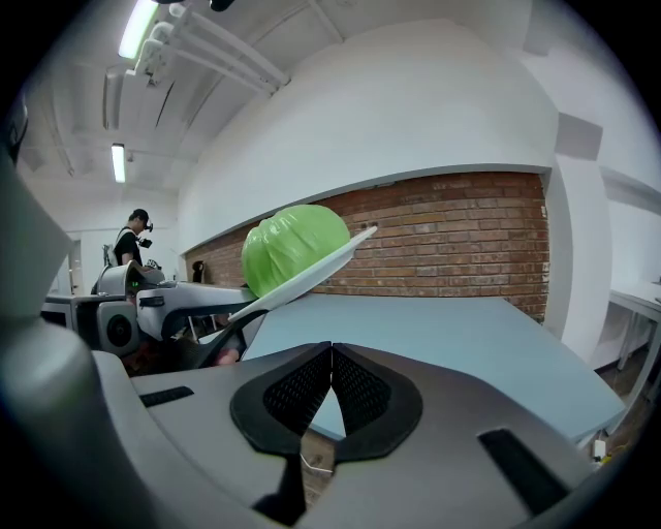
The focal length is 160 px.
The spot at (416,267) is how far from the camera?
Around 796 millimeters.
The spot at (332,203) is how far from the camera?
Around 1010 millimeters.
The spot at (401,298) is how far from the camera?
Around 830 millimeters.
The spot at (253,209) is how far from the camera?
Around 1224 millimeters.
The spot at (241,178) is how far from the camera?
Around 1296 millimeters.
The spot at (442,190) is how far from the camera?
Around 684 millimeters.
